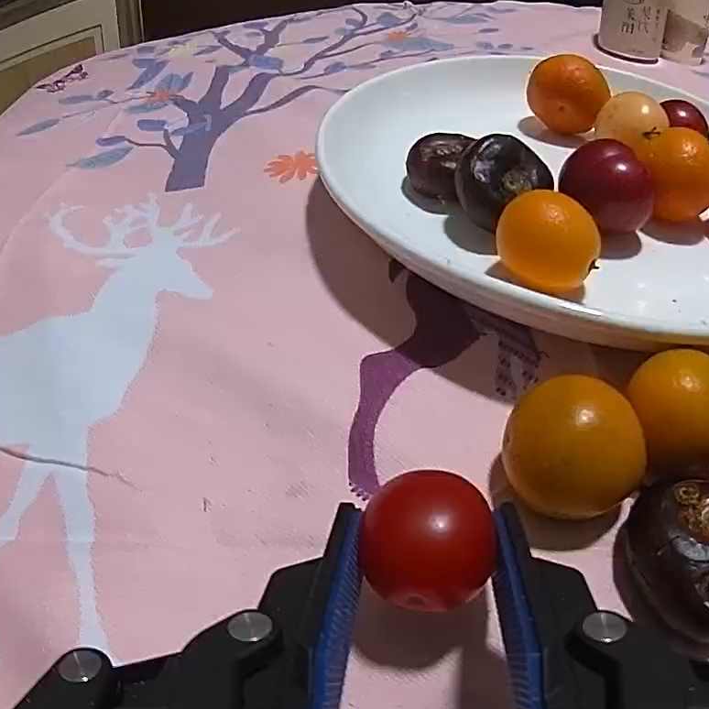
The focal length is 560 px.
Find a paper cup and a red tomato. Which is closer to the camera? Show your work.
Paper cup: at (692, 23), depth ≈ 44.0 cm
Red tomato: at (429, 540), depth ≈ 10.4 cm
Compare the depths: 10.4 < 44.0
Closer to the camera: red tomato
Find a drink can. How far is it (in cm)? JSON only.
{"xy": [632, 14], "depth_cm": 42.5}
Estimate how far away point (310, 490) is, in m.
0.155
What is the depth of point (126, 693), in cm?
6.4
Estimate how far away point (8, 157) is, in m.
0.309
